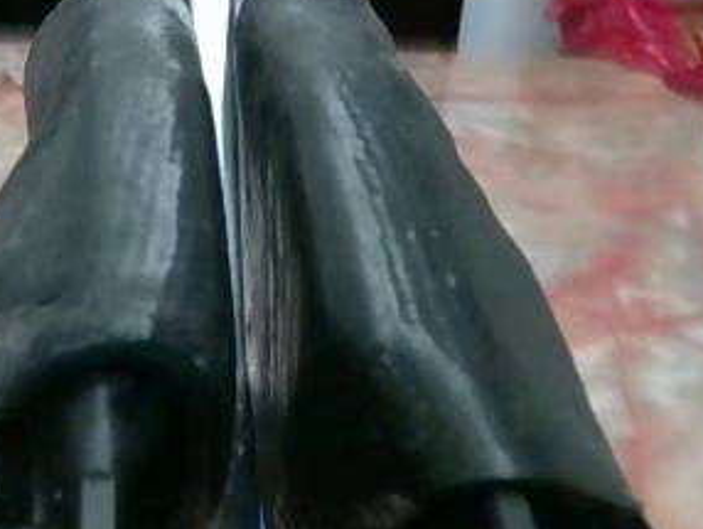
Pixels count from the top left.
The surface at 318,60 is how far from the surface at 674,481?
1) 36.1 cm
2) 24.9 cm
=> 1
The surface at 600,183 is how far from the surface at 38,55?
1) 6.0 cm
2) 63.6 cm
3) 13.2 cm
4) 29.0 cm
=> 2
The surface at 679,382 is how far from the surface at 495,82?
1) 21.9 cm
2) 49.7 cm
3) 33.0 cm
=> 2
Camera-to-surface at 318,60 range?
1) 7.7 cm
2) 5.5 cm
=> 1
